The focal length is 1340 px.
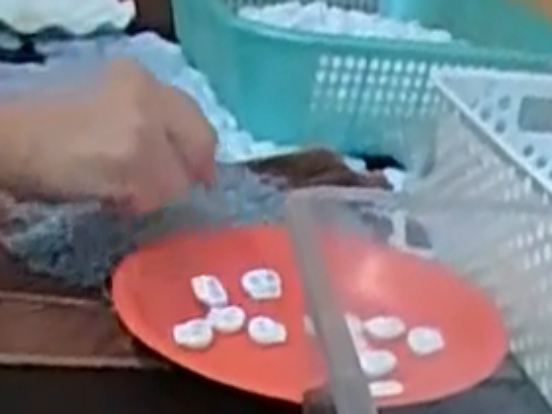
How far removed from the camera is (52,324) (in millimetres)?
686

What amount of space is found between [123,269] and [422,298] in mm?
166

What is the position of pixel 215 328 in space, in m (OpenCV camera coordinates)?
(-0.030, 0.062, 0.689)

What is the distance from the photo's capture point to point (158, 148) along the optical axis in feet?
2.217

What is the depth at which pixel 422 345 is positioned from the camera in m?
0.703

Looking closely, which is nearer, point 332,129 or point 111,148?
point 111,148

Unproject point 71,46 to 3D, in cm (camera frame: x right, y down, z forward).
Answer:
(-17.2, -13.6, 116.3)

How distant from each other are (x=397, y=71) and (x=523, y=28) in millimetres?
343

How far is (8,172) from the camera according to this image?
26.82 inches

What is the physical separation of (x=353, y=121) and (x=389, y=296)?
1.004 ft

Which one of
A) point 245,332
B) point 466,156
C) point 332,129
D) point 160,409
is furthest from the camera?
point 332,129

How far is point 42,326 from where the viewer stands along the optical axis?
68.6cm

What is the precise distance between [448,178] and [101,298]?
0.874ft

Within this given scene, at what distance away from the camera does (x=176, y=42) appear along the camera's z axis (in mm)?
1246

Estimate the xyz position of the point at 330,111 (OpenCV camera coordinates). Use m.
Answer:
(0.041, -0.072, 1.014)

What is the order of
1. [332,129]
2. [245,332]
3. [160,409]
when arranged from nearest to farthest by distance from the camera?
[160,409] < [245,332] < [332,129]

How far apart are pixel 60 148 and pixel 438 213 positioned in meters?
0.290

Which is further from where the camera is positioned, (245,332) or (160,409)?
(245,332)

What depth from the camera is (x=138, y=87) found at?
0.673 metres

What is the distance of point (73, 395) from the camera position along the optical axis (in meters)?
0.653

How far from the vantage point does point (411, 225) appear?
869 millimetres

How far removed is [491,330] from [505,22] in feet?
1.961

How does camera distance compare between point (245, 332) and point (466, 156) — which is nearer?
point (245, 332)
